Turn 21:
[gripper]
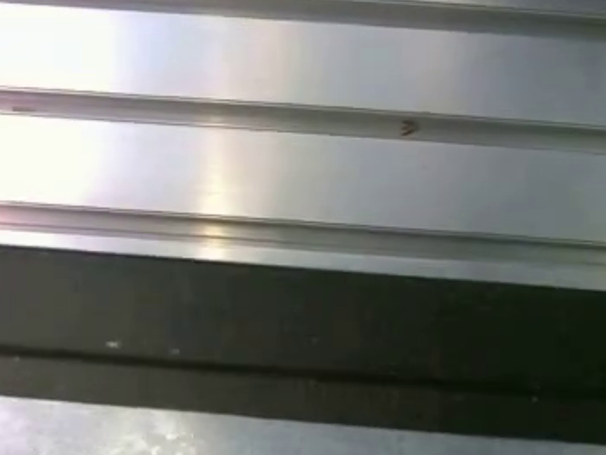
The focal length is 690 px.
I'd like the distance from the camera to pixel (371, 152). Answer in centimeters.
23.8 cm.
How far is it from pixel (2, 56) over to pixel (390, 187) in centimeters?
14.1 cm.
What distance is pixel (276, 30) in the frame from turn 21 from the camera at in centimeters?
24.9 cm.
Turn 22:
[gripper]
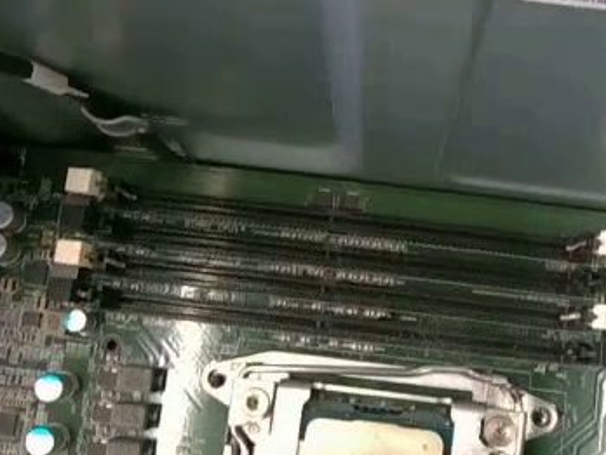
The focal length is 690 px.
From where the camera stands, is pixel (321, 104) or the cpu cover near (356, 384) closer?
Pixel (321, 104).
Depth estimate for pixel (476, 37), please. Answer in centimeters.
12.1 cm.
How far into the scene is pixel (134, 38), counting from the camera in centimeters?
15.1 cm.
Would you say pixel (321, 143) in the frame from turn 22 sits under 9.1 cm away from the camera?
No.
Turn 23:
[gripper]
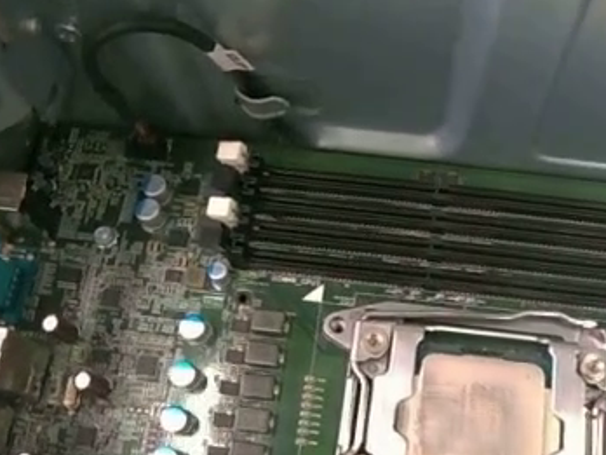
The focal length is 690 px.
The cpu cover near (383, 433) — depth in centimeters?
20.1 cm.
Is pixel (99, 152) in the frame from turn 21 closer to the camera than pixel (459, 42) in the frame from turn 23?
No.
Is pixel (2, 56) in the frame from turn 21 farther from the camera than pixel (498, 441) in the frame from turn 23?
Yes.
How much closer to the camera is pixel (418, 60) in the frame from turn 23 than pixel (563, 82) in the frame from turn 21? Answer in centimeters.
3.4 cm.
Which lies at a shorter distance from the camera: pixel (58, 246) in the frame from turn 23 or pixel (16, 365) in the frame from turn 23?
Pixel (16, 365) in the frame from turn 23.
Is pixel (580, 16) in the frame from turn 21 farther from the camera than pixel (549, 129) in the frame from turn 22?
Yes.
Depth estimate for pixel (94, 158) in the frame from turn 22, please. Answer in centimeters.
21.8 cm.
